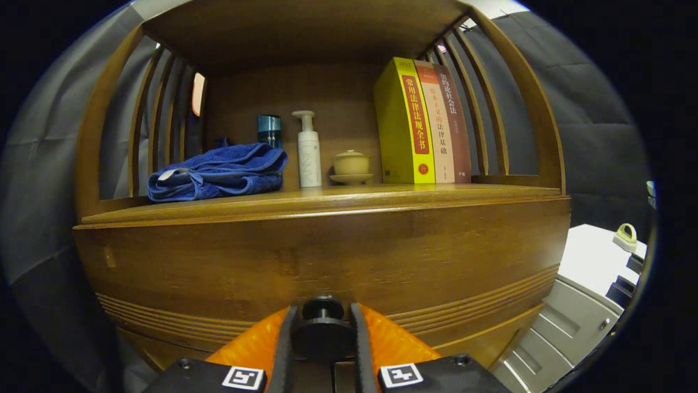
How far from the dark can @ 269,129 is the drawer @ 325,267?
(A) 1272 mm
(B) 732 mm
(C) 422 mm
Answer: C
how much further is the folded blue towel @ 217,173 than the spot at pixel 369,212 from the cam
(A) 102 mm
(B) 64 mm
(C) 25 mm
(D) 40 mm
Answer: A
Tell me the distance from the camera to the drawer @ 325,267.
(A) 146 mm
(B) 250 mm
(C) 429 mm
Answer: A
Hey, which is nearer the camera, the spot at pixel 476,223 or the white pump bottle @ 309,152?
(A) the spot at pixel 476,223
(B) the white pump bottle @ 309,152
Answer: A
distance from camera to the small lidded cup @ 351,164?
(A) 300 mm
(B) 125 mm
(C) 465 mm
(D) 194 mm
Answer: C
Which is the far one, the spot at pixel 248,83 or the spot at pixel 500,237?
(A) the spot at pixel 500,237
(B) the spot at pixel 248,83
Answer: B
how much deeper in the frame is the spot at pixel 455,72 than the spot at pixel 426,324
(A) 229 mm
(B) 494 mm
Answer: A
How far away from the viewer does the dark can @ 269,129 sit?
(A) 230 mm
(B) 465 mm
(C) 662 mm
(D) 327 mm
Answer: B
